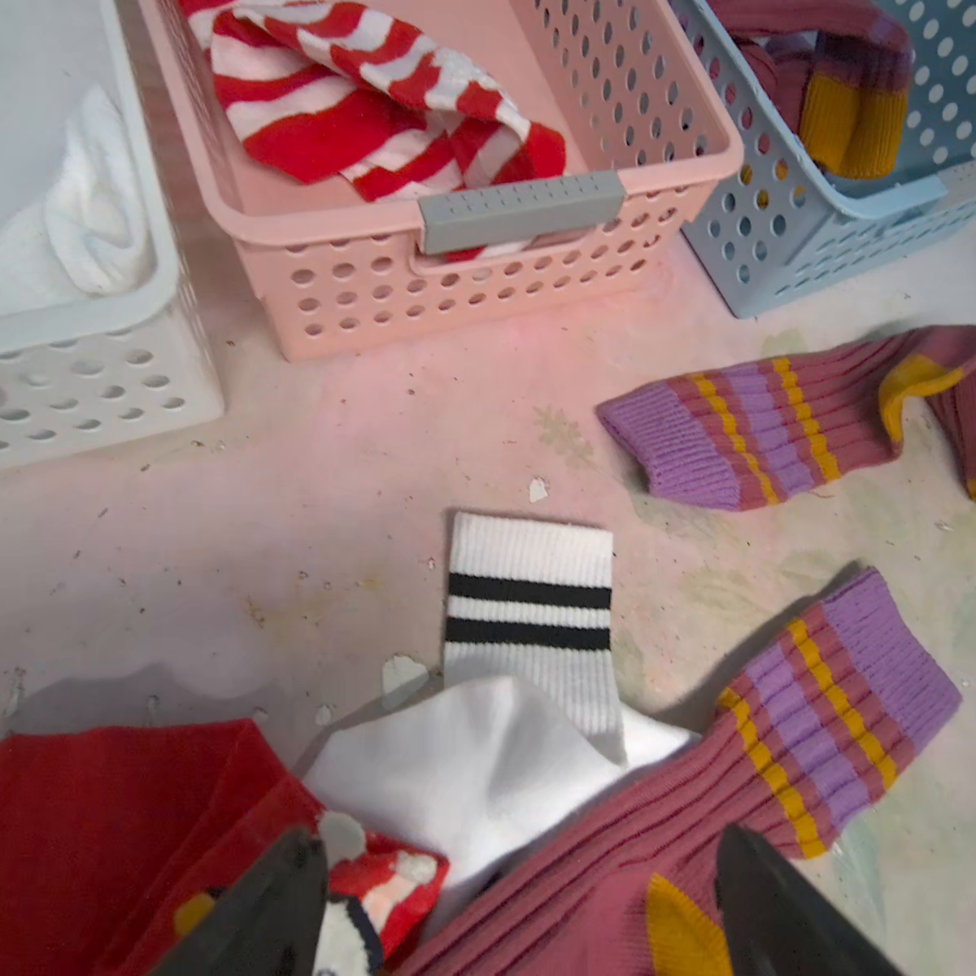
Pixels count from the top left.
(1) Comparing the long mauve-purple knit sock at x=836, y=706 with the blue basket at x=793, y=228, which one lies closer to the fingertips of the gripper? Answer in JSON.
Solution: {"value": "long mauve-purple knit sock"}
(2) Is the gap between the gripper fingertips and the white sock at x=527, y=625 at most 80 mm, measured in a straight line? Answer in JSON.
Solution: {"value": false}
